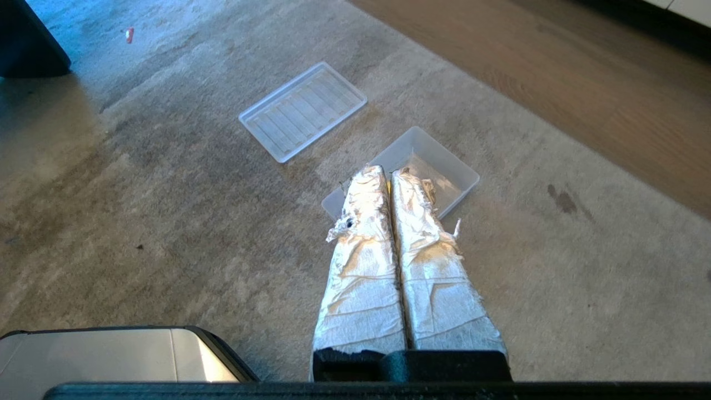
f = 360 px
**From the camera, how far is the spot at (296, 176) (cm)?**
Around 80.0 cm.

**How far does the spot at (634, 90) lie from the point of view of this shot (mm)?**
Around 869 mm.

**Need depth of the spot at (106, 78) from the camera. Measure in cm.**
Around 96.4 cm.

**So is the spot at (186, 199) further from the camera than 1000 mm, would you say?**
No.

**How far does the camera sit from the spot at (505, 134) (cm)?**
Around 82.3 cm.

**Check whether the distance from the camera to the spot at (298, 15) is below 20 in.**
No.

